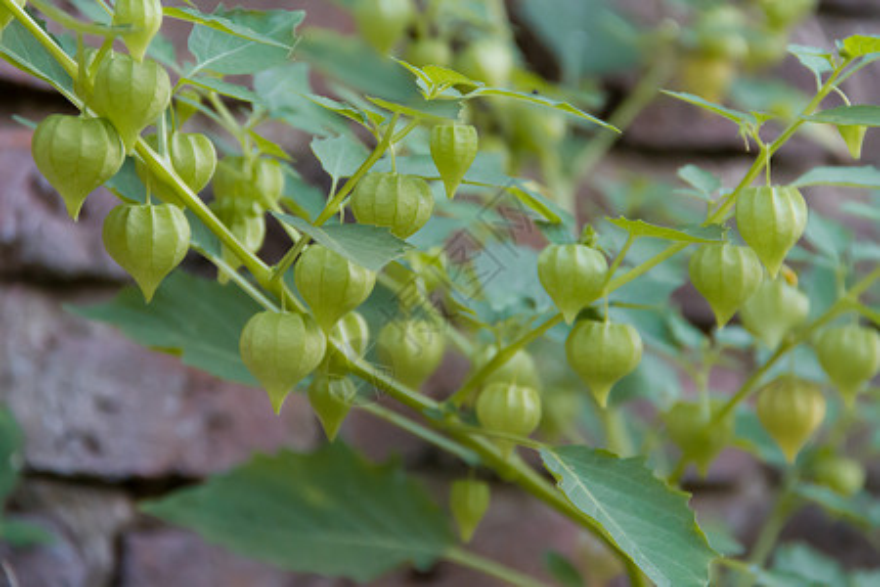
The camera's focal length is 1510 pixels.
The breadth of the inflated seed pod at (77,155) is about 0.026 meters.
